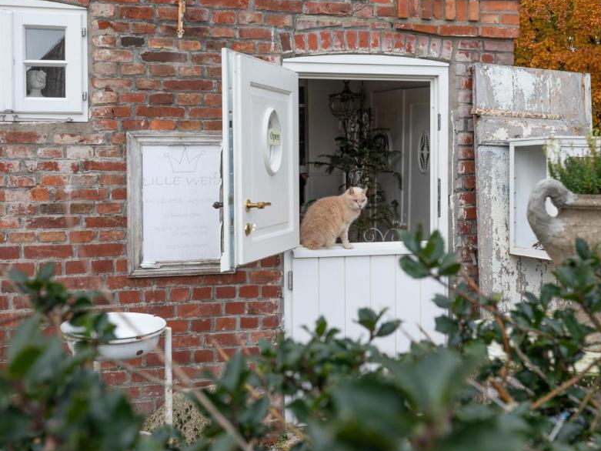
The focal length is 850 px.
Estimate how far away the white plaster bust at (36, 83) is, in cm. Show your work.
Edge pixels: (36, 69), (36, 97)
Physical size ≈ 15.7 cm
Apparent size = 97 - 69 = 28 px
Distance = focal length * physical size / apparent size = 850 * 15.7 / 28 = 476.6 cm
